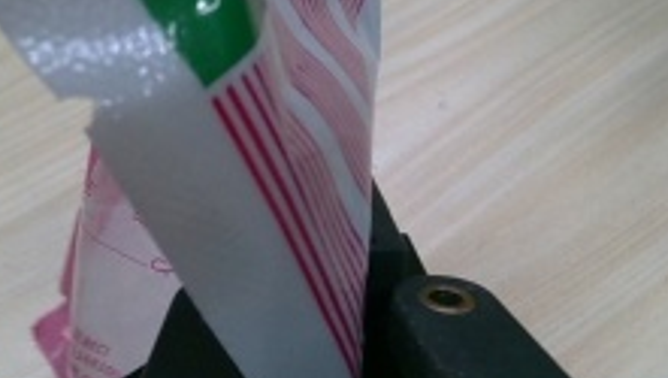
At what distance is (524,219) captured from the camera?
25.3 cm

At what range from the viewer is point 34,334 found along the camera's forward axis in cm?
22.2

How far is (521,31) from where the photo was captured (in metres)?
0.30

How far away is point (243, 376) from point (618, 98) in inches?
10.02

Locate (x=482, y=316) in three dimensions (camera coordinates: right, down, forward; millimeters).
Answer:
(17, 14, 77)

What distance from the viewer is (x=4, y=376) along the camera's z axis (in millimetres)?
215

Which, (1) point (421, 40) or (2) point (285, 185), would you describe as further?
(1) point (421, 40)

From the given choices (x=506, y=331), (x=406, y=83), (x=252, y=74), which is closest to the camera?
(x=252, y=74)

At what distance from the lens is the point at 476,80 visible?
284 millimetres

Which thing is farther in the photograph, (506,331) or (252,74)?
(506,331)

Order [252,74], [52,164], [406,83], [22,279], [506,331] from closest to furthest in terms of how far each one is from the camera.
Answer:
1. [252,74]
2. [506,331]
3. [22,279]
4. [52,164]
5. [406,83]

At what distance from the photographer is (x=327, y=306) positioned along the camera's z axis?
66 mm

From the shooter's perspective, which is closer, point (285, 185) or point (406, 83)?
point (285, 185)

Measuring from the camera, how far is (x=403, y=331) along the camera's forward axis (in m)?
0.07

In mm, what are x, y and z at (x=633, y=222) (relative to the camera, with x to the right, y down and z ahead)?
(109, 12, 255)

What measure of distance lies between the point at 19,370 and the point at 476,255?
16.7 cm

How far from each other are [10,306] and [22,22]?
0.705ft

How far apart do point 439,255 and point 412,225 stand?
0.01m

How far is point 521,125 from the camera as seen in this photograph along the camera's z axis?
0.27 metres

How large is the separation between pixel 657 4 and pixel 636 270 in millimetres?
131

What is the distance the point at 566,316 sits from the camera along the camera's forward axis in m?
0.24

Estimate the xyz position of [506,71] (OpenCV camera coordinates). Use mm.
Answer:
(71, -49, 287)

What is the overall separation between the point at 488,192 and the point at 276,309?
8.19 inches
